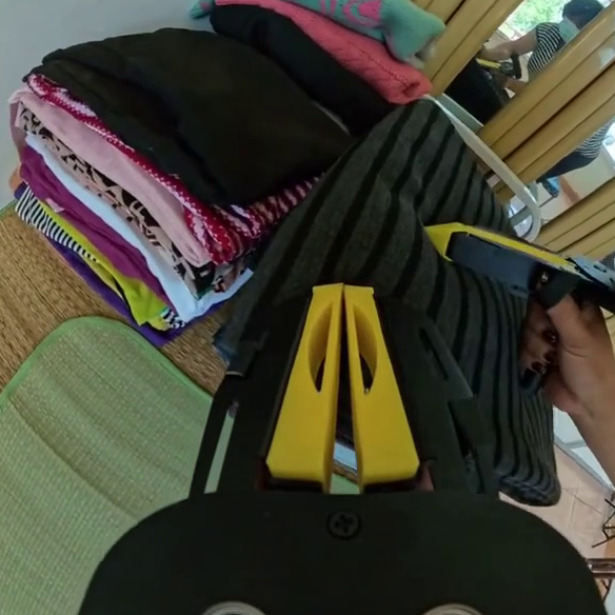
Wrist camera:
> please estimate depth for the spot at (259, 170)
[cm]
18.5 cm.
> In terms of distance to the camera, which is greater: the spot at (165, 375) or the spot at (115, 235)?
The spot at (165, 375).
> From this vantage point, how far off is the spot at (451, 553) in cm?
3.9 cm.
